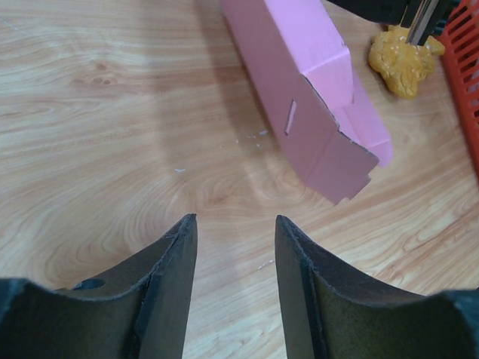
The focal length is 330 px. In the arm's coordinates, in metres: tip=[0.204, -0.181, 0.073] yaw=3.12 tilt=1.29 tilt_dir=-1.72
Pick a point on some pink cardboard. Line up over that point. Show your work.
Pink cardboard: at (333, 137)
Spot straight below the gripper: (189, 245)
Offset right in the picture: about 0.035 m
Offset up in the picture: about 0.037 m
Picture right, in the arm's axes = (cos(yaw), sin(yaw)) = (cos(3.12), sin(3.12)) = (-1.000, 0.022)
Picture up, in the arm's axes = (-sin(yaw), cos(yaw)) = (-0.022, -1.000)
Move = offset right * picture right + offset up * picture up = 0.035 * (-1.000, 0.022) + 0.037 * (-0.022, -1.000) = (-0.036, -0.036) m
Target = tip + move = (0.204, -0.181) + (-0.036, -0.036) = (0.168, -0.217) m
Distance to move = sqrt((-0.036)^2 + (-0.036)^2) = 0.051 m
Lined up to begin with (within 0.02 m)? 0.051 >= 0.02, so no
